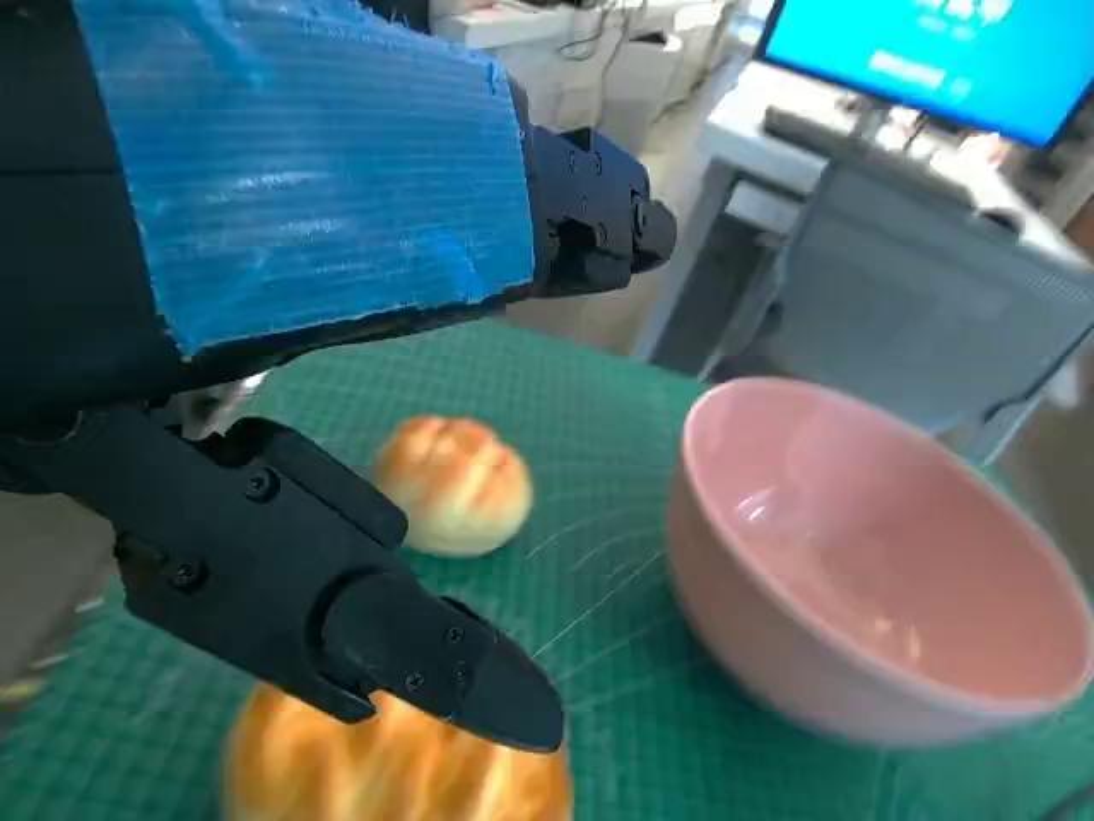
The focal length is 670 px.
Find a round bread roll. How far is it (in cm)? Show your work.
Pixel: (453, 488)
Edge pixels: (452, 418), (452, 556)
Size in the image = 556 - 418 = 138 px
Physical size ≈ 6.9 cm
Distance from the camera = focal length × physical size / size in the image = 670 × 6.9 / 138 = 33.5 cm
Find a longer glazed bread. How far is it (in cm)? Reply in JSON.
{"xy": [397, 772], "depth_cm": 20.6}
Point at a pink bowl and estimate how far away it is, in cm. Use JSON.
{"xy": [881, 584], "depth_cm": 37.1}
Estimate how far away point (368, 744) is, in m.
0.208
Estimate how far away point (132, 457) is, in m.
0.069
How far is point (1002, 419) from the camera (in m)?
0.990
